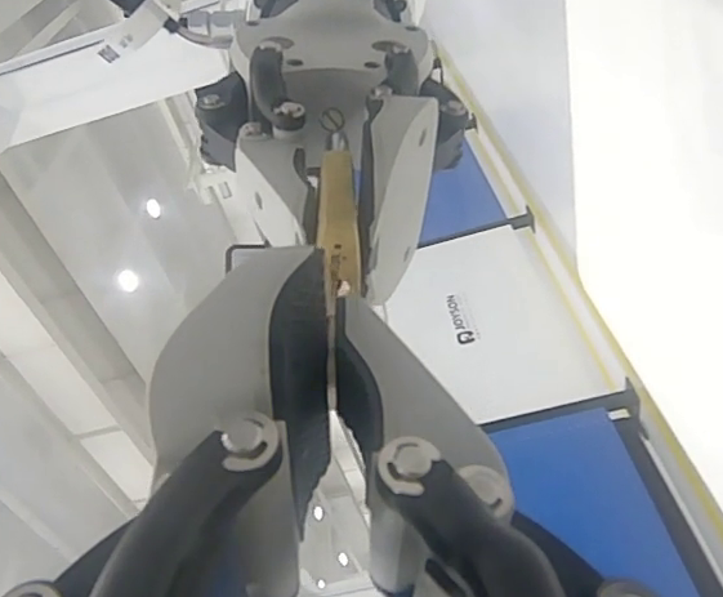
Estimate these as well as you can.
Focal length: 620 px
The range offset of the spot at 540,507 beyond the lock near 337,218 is 223cm.
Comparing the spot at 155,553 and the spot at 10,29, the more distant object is the spot at 10,29.
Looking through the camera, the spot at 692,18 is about 41cm away.
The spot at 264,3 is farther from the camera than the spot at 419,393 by 15cm.
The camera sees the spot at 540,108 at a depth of 303cm.
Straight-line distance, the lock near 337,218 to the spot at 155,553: 9cm.
